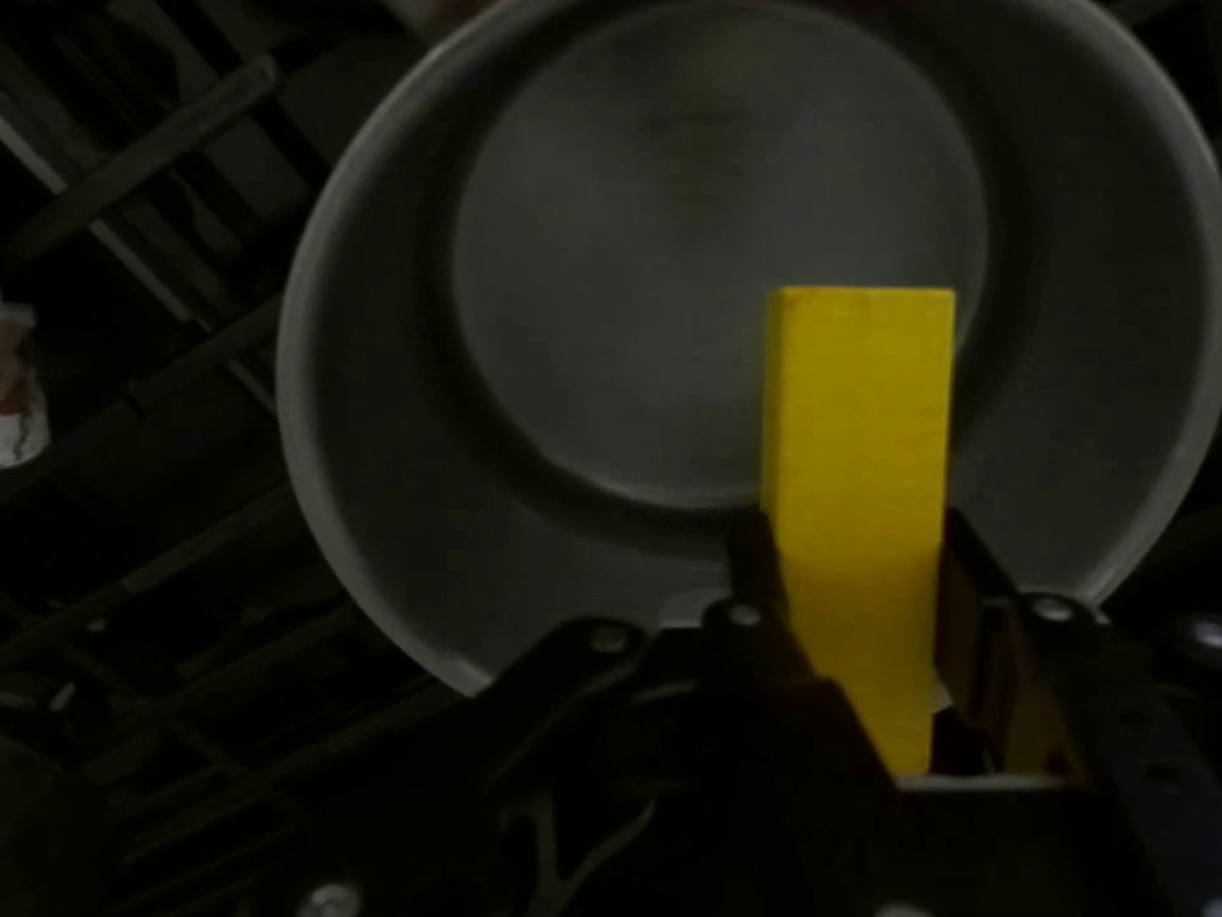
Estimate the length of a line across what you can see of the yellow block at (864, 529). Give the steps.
Physical size ≈ 2.9 cm
Edges: (773, 525), (942, 533)
Size in pixels = sqrt((942 - 773)^2 + (533 - 525)^2) = 169 px
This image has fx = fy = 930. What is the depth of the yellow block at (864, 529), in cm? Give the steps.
Depth = focal length * physical size / size in pixels = 930 * 2.9 / 169 = 16.0 cm
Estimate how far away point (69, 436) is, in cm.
28.5
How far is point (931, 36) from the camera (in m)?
0.231
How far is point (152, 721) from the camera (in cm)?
36.5
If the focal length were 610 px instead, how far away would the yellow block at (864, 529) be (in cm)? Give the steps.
Depth = focal length * physical size / size in pixels = 610 * 2.9 / 169 = 10.5 cm
